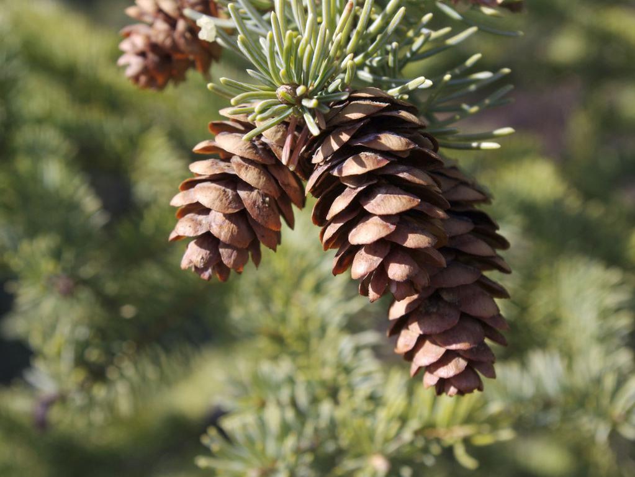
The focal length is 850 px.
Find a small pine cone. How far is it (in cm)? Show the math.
Position in the image: (455, 298)
Edges: (440, 393), (472, 182)
Apparent span = √((472 − 440)² + (393 − 182)²) = 213 px
Actual span ≈ 3.7 cm
Distance = focal length × actual span ÷ apparent span = 850 × 3.7 ÷ 213 = 14.8 cm
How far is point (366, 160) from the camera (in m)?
0.134
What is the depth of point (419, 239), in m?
0.133
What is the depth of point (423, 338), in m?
0.150
